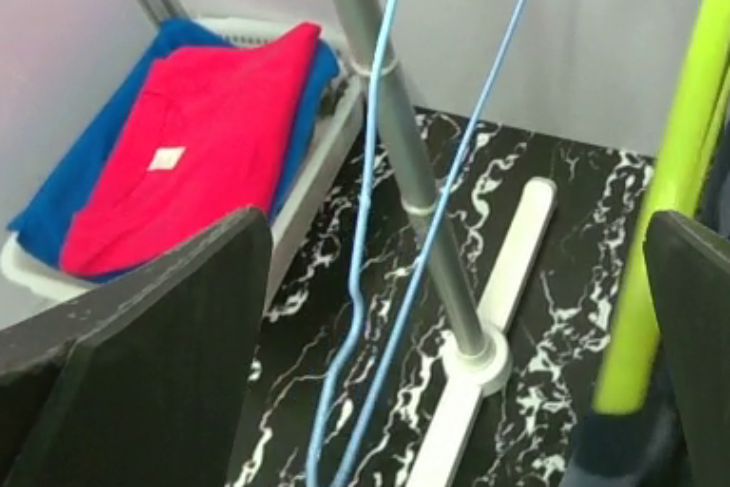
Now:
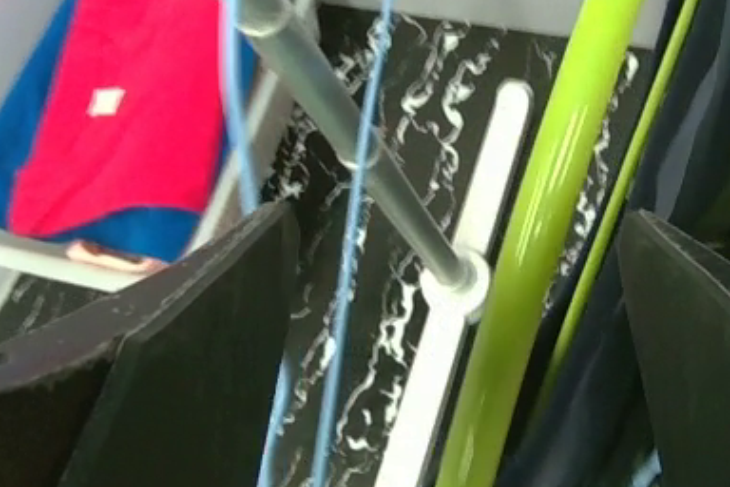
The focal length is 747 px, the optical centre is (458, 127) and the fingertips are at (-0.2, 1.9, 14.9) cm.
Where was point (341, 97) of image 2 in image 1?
[418, 145]
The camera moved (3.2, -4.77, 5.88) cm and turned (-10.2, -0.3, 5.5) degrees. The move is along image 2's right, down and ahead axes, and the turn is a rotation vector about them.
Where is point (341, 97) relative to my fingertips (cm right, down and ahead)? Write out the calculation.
In image 1: (418, 145)
Lens distortion: small
With the camera's turn undone = (418, 145) rotated by (10.2, 0.3, -5.5) degrees = (417, 15)
Disparity in y = 15 - 97 = -82 px
Pixels from centre = 15 - 127 = -112 px
Depth = (focal length * move down - pixels from centre * move ahead) / disparity = (747 * (-4.77) - (-112) * 5.88) / (-82) = (-3563.19 - (-658.56)) / (-82) = -2904.63 / (-82) = 35.4 cm
Right of the camera = (x - centre x) * depth / focal length = (341 - 458) * 35.4 / 747 = -5.5 cm
Down from the camera = (y - centre y) * depth / focal length = (97 - 127) * 35.4 / 747 = -1.4 cm
Offset = (right, down, depth) - fingertips = (-5.5, -1.4, 35.4) - (-0.2, 1.9, 14.9) = (-5.3, -3.3, 20.5) cm
Would the fingertips close on that exact spot? no
